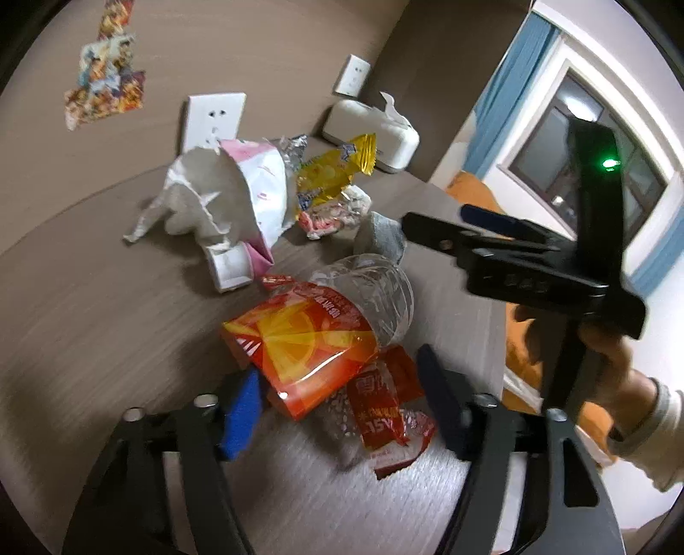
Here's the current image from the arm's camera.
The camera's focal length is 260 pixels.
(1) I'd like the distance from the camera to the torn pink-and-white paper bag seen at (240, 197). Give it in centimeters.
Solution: about 16.3 centimeters
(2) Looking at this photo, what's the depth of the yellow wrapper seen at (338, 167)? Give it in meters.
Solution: about 0.187 meters
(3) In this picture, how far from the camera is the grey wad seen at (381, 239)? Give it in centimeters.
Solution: about 20.9 centimeters
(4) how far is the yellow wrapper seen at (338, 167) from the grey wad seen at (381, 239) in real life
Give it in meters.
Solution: about 0.067 meters
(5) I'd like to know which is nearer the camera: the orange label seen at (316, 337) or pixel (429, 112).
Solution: the orange label seen at (316, 337)
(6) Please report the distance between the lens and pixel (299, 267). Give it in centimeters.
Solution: about 21.3 centimeters
